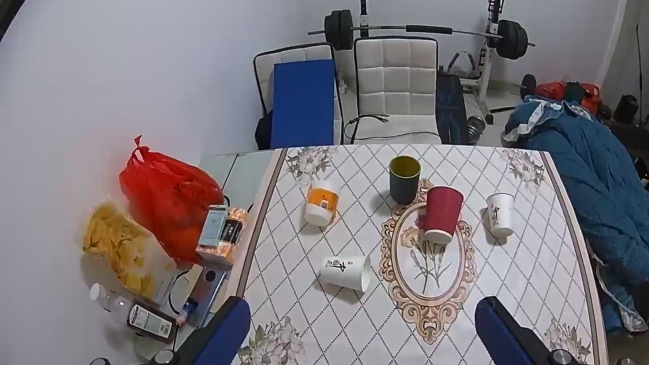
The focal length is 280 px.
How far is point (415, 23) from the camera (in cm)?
177.4
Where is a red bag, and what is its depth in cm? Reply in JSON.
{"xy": [170, 195], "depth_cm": 54.0}
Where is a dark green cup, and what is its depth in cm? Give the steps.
Location: (405, 169)
Edges: (405, 155), (405, 204)
Apparent span = 204 - 155 = 49 px
Physical span ≈ 11.4 cm
Depth = focal length * physical span / apparent span = 280 * 11.4 / 49 = 65.1 cm
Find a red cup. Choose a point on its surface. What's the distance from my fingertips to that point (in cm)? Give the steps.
Where the fingertips would meet: at (360, 289), depth ≈ 13.1 cm
Red cup: at (445, 201), depth ≈ 56.9 cm
Ahead = object depth - fingertip depth = 56.9 - 13.1 = 43.8 cm
Right of the fingertips ≈ 18.0 cm
Down from the fingertips ≈ -6.9 cm
Straight-line distance = sqrt(ahead^2 + right^2 + down^2) = sqrt(43.8^2 + 18.0^2 + (-6.9)^2) = 47.9 cm
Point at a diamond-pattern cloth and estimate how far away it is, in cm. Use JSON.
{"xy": [365, 361], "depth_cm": 46.6}
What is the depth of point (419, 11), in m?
1.680
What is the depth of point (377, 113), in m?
1.345
